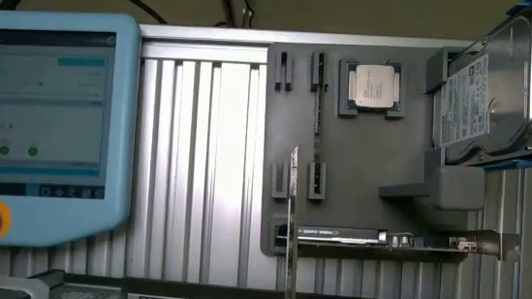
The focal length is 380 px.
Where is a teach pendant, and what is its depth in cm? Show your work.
Location: (35, 122)
Endpoints: (40, 246), (44, 13)
Span in pixels = sqrt((44 - 40)^2 + (246 - 13)^2) = 233 px
Real span ≈ 22.5 cm
Distance from the camera = focal length * real span / span in pixels = 380 * 22.5 / 233 = 36.7 cm
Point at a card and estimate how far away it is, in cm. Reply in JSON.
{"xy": [384, 240], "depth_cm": 30.8}
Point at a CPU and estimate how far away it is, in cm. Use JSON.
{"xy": [374, 84], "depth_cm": 37.2}
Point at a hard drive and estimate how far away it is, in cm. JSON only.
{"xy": [491, 95], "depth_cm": 28.0}
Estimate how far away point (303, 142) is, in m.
0.385
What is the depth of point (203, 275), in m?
0.391
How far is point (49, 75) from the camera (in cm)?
36.7
